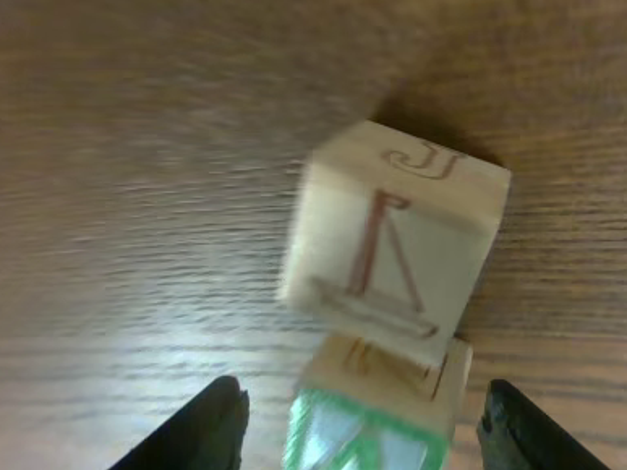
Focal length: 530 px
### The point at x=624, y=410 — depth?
10.7 centimetres from the camera.

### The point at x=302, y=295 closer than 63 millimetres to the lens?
No.

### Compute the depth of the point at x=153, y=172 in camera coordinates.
Roughly 13.2 centimetres.

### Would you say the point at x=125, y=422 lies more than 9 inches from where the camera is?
No.

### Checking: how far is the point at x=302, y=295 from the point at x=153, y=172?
Around 6.2 centimetres, point to point.

